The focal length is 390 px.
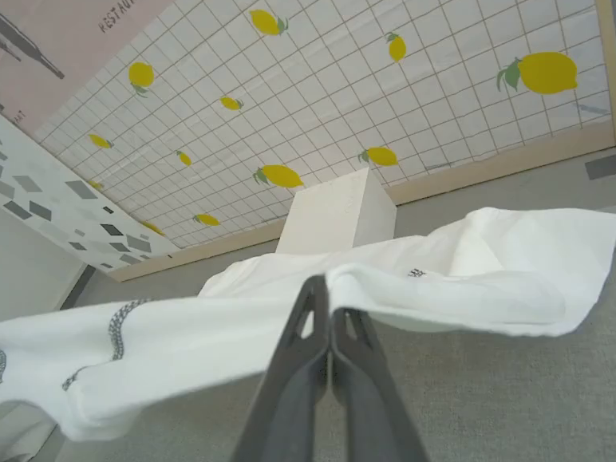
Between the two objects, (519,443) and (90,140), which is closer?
(519,443)

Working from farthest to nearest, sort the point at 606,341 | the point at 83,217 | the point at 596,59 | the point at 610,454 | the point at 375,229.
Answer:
the point at 83,217 → the point at 375,229 → the point at 596,59 → the point at 606,341 → the point at 610,454

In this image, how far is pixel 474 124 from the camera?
755mm

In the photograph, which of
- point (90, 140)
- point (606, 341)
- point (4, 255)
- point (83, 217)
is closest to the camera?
point (606, 341)

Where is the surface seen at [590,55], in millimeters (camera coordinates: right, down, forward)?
(446, -277, 608)

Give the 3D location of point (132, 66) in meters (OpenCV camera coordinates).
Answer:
(-0.372, -0.347, 0.842)

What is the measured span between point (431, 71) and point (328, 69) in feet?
0.613

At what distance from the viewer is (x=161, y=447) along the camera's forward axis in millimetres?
384

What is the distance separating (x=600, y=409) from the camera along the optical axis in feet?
0.655

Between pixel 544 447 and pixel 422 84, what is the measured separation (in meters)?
0.651

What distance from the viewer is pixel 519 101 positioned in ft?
2.280

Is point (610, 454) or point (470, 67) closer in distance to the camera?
point (610, 454)

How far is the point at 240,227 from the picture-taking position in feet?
3.964

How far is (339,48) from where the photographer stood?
70.7cm

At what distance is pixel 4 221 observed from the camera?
69.98 inches

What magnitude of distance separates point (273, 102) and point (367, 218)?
0.313 metres

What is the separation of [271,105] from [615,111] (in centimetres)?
63.5

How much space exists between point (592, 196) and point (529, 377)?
599mm

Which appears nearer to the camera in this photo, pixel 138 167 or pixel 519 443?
pixel 519 443

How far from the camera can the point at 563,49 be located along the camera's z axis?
0.613m

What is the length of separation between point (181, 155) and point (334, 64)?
48.6cm

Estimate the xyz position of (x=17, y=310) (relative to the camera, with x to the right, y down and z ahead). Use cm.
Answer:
(-132.7, 36.5, 175.8)

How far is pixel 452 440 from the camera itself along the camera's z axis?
0.753 feet
